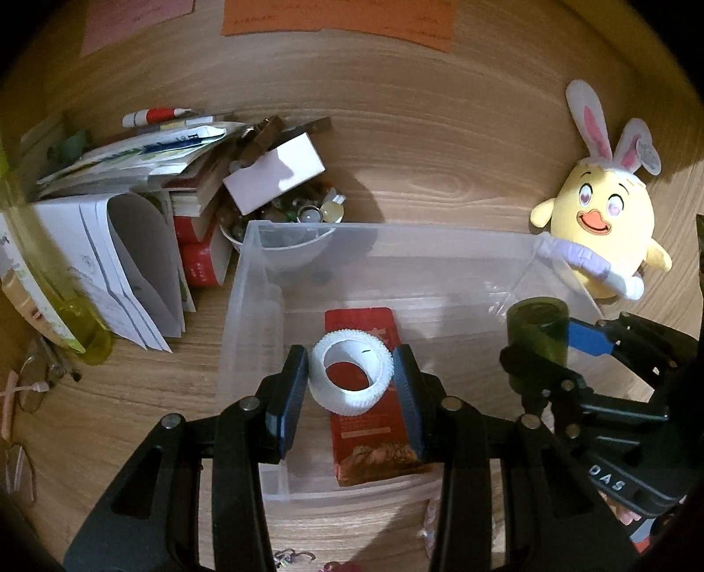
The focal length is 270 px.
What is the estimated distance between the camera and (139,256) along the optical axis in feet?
0.408

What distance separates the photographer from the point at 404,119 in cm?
22.6

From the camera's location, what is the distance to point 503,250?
8.21 inches

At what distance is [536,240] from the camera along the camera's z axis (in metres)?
0.205

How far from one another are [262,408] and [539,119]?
37.5 cm

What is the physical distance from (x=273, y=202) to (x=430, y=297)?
15.8 cm

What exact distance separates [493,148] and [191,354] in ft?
1.190

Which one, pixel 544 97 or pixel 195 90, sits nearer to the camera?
pixel 195 90

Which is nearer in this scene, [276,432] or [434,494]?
[276,432]

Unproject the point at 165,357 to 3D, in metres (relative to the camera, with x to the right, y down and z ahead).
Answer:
(-0.147, 0.057, 0.170)

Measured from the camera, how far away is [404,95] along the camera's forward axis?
0.208 meters

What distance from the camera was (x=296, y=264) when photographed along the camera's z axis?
0.194 meters

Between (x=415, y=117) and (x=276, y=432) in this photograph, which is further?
(x=415, y=117)

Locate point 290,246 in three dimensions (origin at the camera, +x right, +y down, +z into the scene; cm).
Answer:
(-4.2, -2.7, 18.2)

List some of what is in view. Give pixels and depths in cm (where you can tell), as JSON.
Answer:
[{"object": "yellow-green bottle", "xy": [66, 286]}, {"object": "white box", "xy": [275, 172], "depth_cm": 18.0}, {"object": "white ribbed ring", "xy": [351, 373]}, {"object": "clear plastic bin", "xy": [247, 317]}, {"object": "dark green bottle", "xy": [536, 328], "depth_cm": 11.9}, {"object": "red packet", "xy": [374, 436], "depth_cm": 12.6}]

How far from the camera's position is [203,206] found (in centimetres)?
16.2

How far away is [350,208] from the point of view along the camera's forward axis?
0.958 feet

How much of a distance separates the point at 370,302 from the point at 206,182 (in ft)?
0.526
